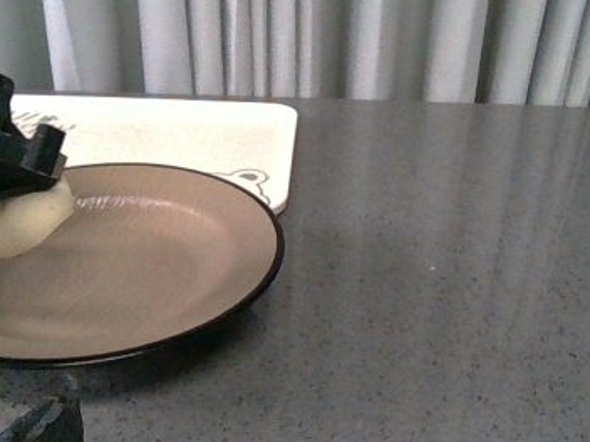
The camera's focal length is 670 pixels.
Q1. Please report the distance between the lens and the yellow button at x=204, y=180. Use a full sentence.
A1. I can't spot any yellow button.

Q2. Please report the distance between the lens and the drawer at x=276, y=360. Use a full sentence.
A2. I don't see any drawer in this image.

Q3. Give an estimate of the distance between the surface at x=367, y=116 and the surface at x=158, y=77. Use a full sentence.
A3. The straight-line distance between the surface at x=367, y=116 and the surface at x=158, y=77 is 10.1 inches.

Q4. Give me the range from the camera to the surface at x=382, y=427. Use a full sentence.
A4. Seen from the camera, the surface at x=382, y=427 lies at a depth of 12.8 inches.

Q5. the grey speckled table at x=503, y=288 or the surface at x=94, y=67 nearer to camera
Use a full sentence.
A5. In this photo, of the grey speckled table at x=503, y=288 and the surface at x=94, y=67, the one closer to the camera is the grey speckled table at x=503, y=288.

